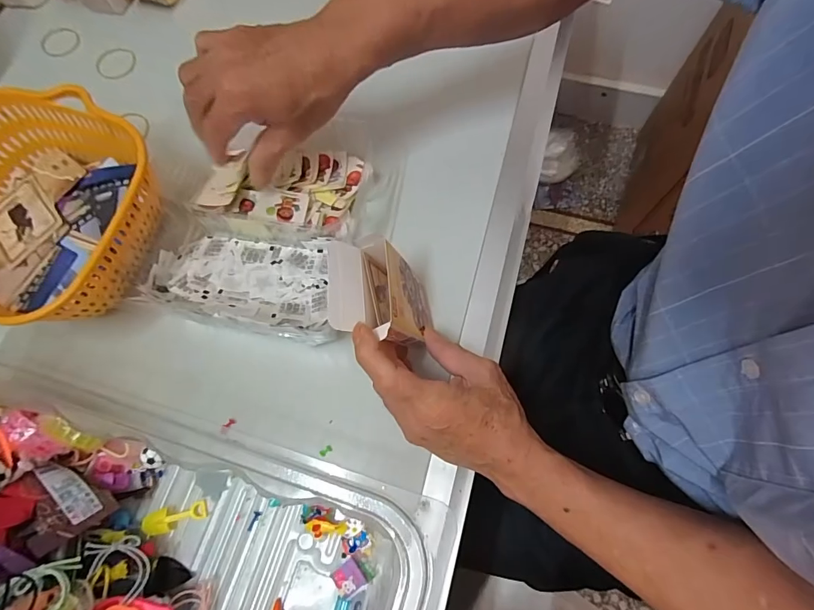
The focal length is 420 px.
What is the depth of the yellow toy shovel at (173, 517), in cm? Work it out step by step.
Edge pixels: (140, 530), (208, 503)
Real size ≈ 5.9 cm
Size in the image = √((208 - 140)² + (530 - 503)²) = 73 px
Distance = focal length · real size / size in the image = 420 · 5.9 / 73 = 33.9 cm
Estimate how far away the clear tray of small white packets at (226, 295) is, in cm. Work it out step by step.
Edge pixels: (140, 287), (327, 298)
Real size ≈ 16.6 cm
Size in the image = √((327 - 140)² + (298 - 287)²) = 187 px
Distance = focal length · real size / size in the image = 420 · 16.6 / 187 = 37.3 cm
